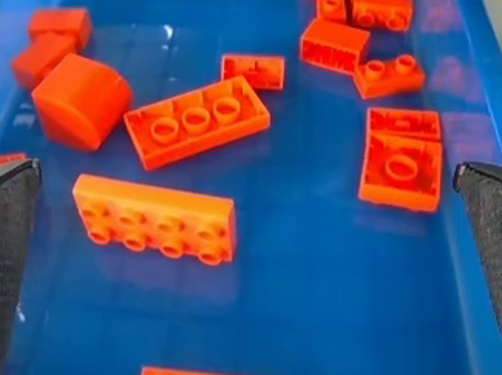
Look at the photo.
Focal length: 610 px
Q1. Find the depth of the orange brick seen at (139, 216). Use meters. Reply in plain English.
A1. The camera is separated from the orange brick seen at (139, 216) by 0.225 meters.

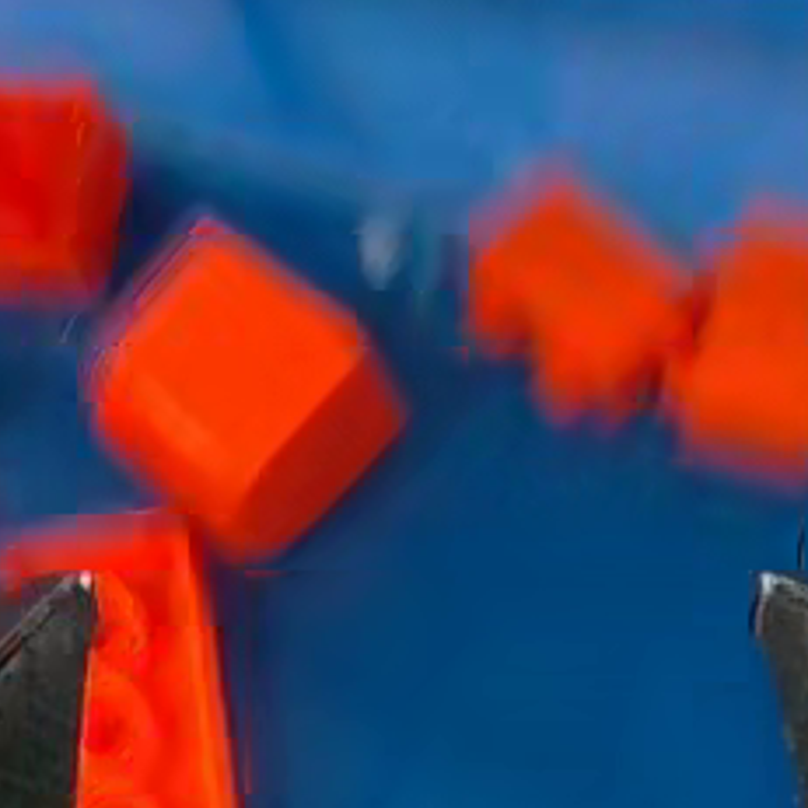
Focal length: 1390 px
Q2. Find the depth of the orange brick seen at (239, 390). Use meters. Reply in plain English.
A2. The camera is separated from the orange brick seen at (239, 390) by 0.197 meters.

